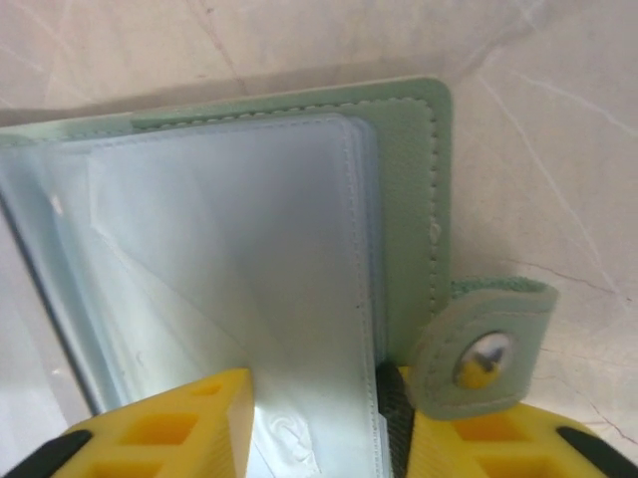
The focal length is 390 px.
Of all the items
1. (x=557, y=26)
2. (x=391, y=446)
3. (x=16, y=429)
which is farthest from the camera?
(x=16, y=429)

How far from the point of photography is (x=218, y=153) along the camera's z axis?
7.4 centimetres

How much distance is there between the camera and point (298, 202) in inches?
2.93

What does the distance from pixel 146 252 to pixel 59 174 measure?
0.024m

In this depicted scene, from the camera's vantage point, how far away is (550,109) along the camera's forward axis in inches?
2.78

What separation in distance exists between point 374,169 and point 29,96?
7.2cm

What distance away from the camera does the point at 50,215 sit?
3.42 inches

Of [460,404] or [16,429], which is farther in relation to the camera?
[16,429]

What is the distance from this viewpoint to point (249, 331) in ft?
0.288

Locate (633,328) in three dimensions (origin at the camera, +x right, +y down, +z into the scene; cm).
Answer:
(7.0, 1.9, 8.5)

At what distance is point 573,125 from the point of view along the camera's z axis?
0.071 metres

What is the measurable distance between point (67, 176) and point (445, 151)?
7.7 centimetres

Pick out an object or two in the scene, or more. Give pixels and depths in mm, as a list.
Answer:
- sleeves [229, 249]: 81 mm

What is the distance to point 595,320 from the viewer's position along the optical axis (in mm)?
85

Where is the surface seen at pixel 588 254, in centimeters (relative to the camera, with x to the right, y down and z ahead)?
(5.6, 0.3, 8.0)

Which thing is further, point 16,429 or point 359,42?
point 16,429

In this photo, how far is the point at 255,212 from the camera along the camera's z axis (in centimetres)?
7.7

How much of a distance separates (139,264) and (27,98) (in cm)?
4.1
